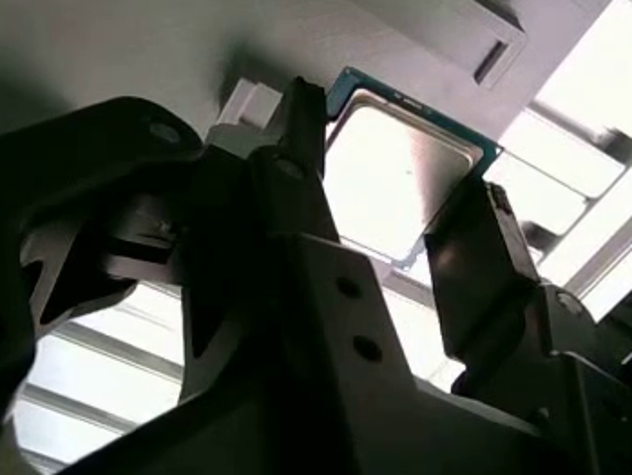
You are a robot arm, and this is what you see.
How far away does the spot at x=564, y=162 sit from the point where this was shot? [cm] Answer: 22 cm
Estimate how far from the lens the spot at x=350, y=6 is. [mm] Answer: 186 mm
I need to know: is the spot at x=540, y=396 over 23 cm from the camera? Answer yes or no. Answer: no
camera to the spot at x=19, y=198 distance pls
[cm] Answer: 9 cm
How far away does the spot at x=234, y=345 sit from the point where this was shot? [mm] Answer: 97 mm
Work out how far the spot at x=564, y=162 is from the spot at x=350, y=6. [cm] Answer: 9 cm
